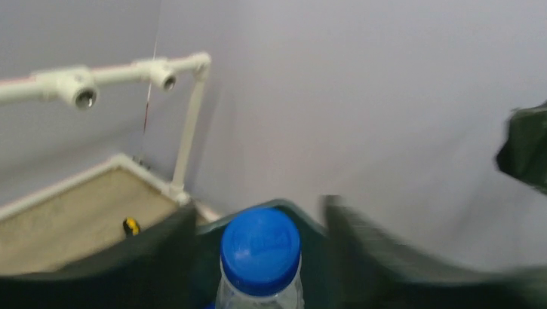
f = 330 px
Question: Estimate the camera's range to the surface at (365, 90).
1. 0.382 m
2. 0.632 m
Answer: 2

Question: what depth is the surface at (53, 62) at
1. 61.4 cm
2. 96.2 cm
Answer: 1

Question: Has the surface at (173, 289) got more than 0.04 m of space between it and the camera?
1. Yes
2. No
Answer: 1

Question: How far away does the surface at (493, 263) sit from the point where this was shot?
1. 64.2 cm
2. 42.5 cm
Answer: 1

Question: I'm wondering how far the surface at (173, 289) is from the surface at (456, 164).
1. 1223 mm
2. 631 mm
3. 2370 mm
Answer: 2

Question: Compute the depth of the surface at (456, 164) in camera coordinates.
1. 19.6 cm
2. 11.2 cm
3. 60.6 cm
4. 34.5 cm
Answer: 3

